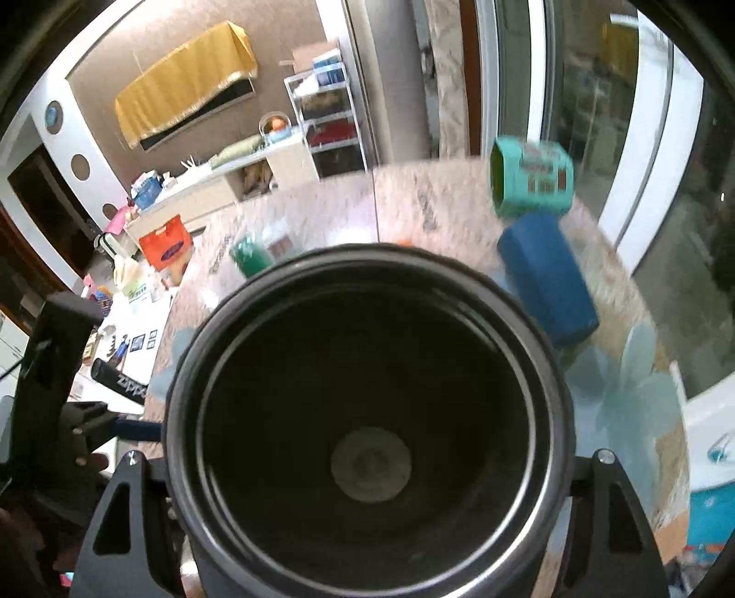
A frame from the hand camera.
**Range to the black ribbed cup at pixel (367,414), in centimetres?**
11.3 centimetres

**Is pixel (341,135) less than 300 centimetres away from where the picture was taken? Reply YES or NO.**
YES

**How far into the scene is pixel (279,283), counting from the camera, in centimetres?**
7.8 centimetres

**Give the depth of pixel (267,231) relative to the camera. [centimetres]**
38.6 centimetres

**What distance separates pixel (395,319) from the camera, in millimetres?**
89 millimetres

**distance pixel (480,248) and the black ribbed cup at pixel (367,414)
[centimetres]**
25.1 centimetres

